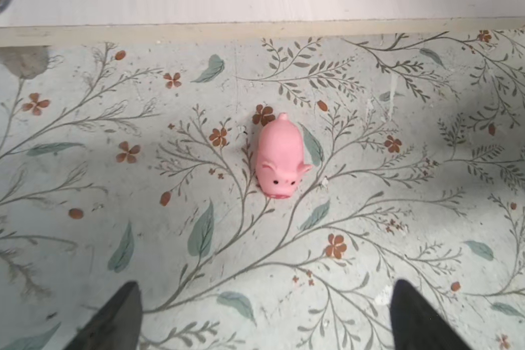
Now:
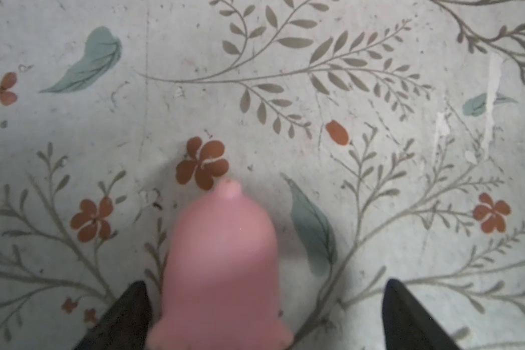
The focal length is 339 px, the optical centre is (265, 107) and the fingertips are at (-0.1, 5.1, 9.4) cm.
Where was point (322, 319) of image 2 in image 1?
[319, 183]
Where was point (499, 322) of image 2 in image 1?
[397, 190]
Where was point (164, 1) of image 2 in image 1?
[242, 44]
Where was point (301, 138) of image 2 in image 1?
[306, 107]
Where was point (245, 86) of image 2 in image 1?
[280, 83]
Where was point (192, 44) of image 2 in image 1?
[255, 63]
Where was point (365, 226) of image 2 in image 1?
[336, 146]
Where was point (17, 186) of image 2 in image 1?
[185, 121]
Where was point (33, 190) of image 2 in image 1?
[192, 123]
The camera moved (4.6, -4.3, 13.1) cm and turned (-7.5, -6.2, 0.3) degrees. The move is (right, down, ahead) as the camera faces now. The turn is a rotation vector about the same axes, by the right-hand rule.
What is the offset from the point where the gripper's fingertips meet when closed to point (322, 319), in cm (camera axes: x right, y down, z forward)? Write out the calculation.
Same point in image 1: (319, 183)
Lens distortion: small
Without the rotation = (319, 183) rotated by (7.5, 6.2, -0.3) degrees = (356, 138)
Parallax in y = 138 − 319 = -181 px
Pixels from centre = 138 − 107 = 31 px
Depth = (focal length × move down − pixels from centre × move ahead) / parallax = (339 × (-4.3) − 31 × 13.1) / (-181) = (-1457.7 − 406.1) / (-181) = -1863.8 / (-181) = 10.3 cm
Right of the camera ≈ 1.7 cm
Down from the camera ≈ 6.1 cm
Offset = (right, down, depth) − fingertips = (1.7, 6.1, 10.3) − (-0.1, 5.1, 9.4) = (1.8, 1.0, 0.9) cm
Between the fingers? maybe
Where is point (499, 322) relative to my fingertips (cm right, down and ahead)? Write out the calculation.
Same point in image 1: (397, 190)
Lens distortion: small
Without the rotation = (397, 190) rotated by (7.5, 6.2, -0.3) degrees = (438, 146)
Parallax in y = 146 − 322 = -176 px
Pixels from centre = 146 − 107 = 39 px
Depth = (focal length × move down − pixels from centre × move ahead) / parallax = (339 × (-4.3) − 39 × 13.1) / (-176) = (-1457.7 − 510.9) / (-176) = -1968.6 / (-176) = 11.2 cm
Right of the camera ≈ 7.8 cm
Down from the camera ≈ 6.7 cm
Offset = (right, down, depth) − fingertips = (7.8, 6.7, 11.2) − (-0.1, 5.1, 9.4) = (7.9, 1.6, 1.8) cm
Between the fingers? no
